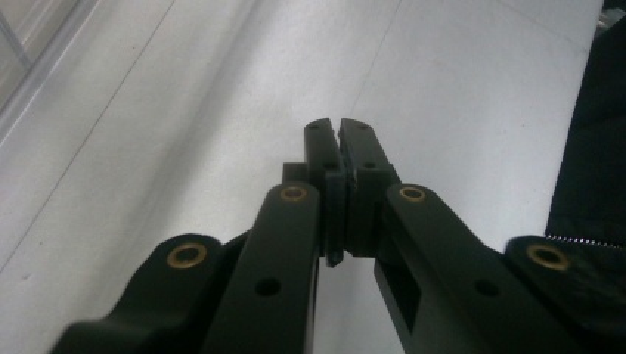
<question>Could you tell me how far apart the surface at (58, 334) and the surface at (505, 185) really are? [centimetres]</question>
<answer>Around 19.4 centimeters, point to point.</answer>
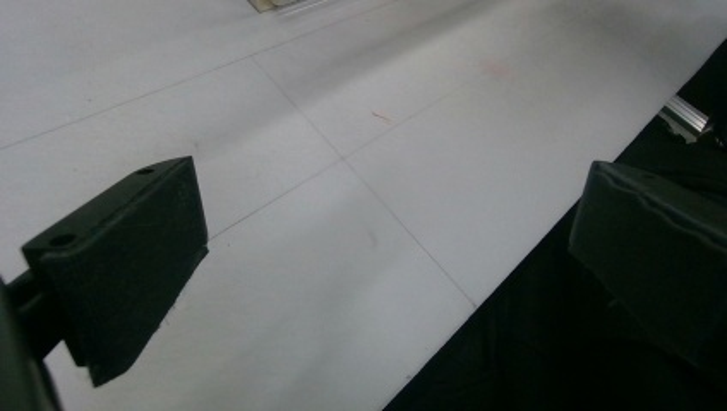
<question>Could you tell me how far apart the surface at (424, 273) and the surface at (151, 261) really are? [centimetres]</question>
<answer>Around 14.3 centimeters, point to point.</answer>
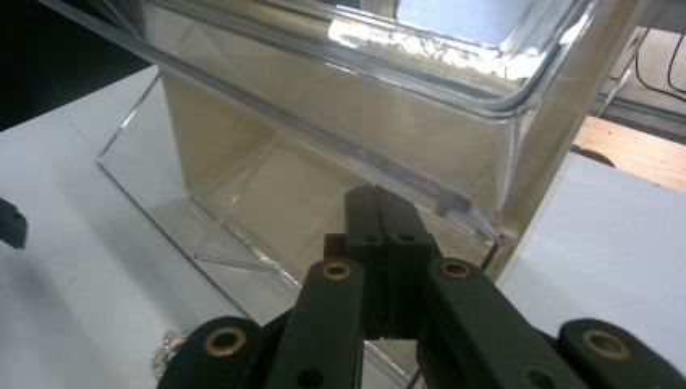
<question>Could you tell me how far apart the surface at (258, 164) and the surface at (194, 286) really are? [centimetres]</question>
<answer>Around 13.2 centimeters, point to point.</answer>
